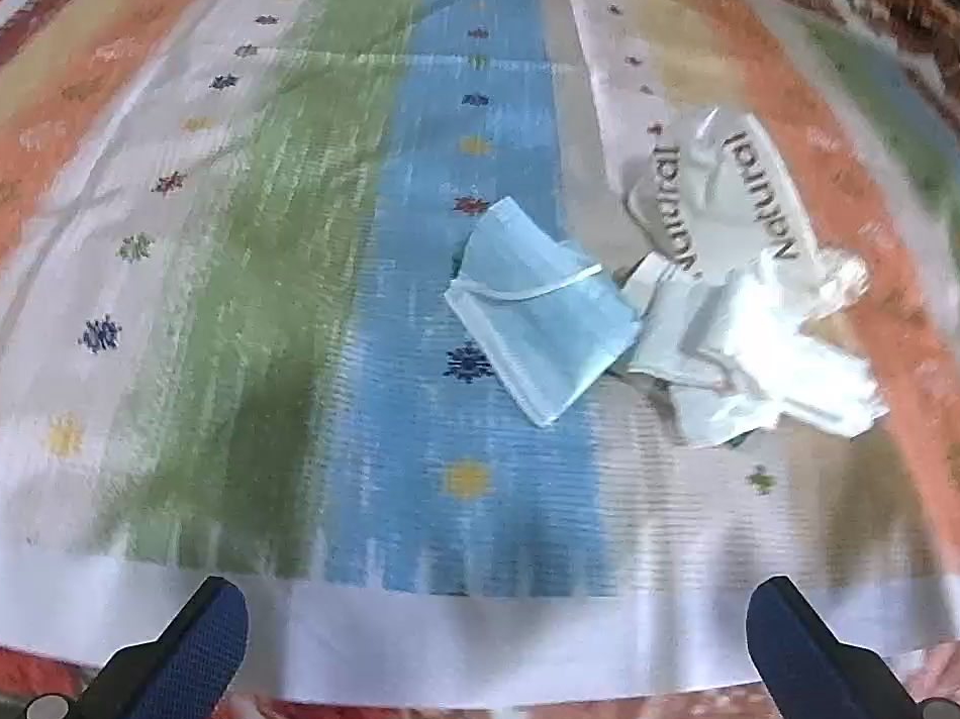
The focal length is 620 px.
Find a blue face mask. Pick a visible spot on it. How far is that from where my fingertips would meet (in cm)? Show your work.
Where the fingertips would meet: at (495, 577), depth: about 13.1 cm
Blue face mask: at (543, 314), depth: about 27.2 cm
Forward = object depth - fingertip depth = 27.2 - 13.1 = 14.1 cm
Right of the fingertips: about 2.1 cm
Down from the fingertips: about -8.0 cm
Straight-line distance = sqrt(forward^2 + right^2 + down^2) = sqrt(14.1^2 + 2.1^2 + (-8.0)^2) = 16.3 cm
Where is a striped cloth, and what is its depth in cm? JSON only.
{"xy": [245, 253], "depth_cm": 30.8}
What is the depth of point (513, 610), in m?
0.243
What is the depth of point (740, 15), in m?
0.630
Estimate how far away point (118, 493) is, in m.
0.233
